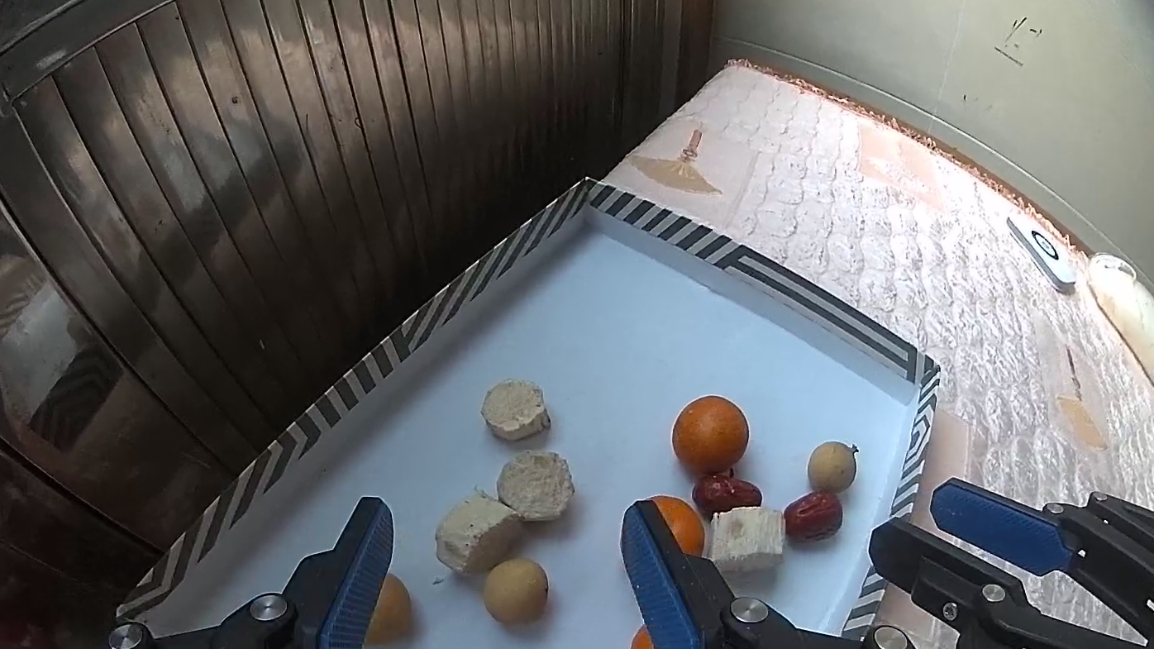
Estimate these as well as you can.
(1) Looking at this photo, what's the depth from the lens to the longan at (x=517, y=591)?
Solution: The camera is 16.8 cm from the longan at (x=517, y=591).
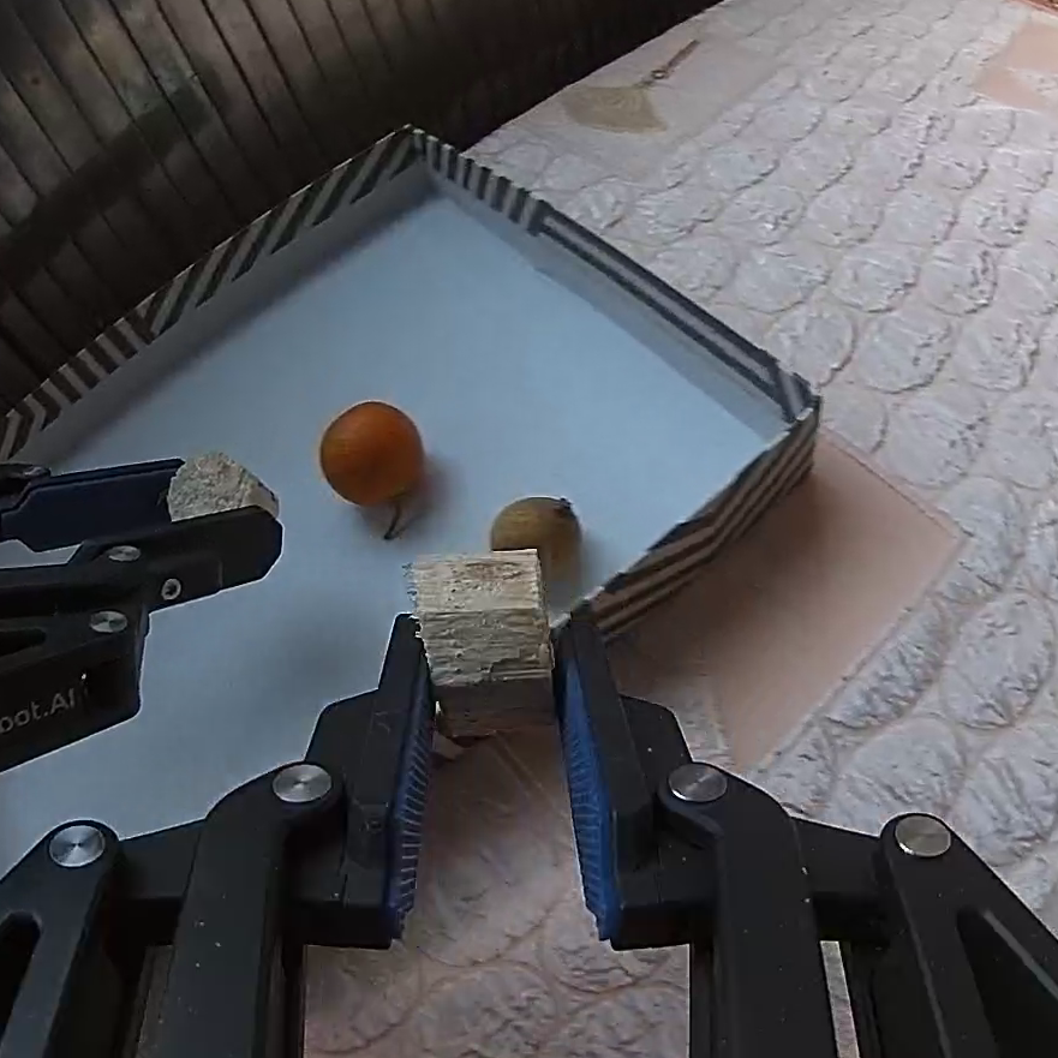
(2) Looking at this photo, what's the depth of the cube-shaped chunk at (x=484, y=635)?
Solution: The camera is 11.0 cm from the cube-shaped chunk at (x=484, y=635).
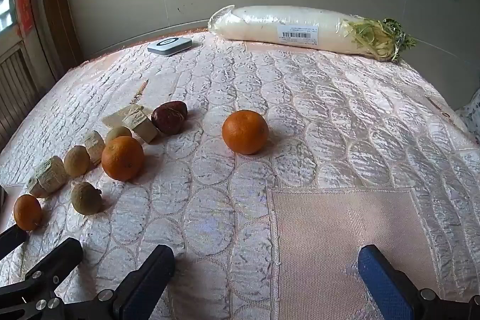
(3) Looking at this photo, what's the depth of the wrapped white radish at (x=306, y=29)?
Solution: The camera is 25.3 cm from the wrapped white radish at (x=306, y=29).
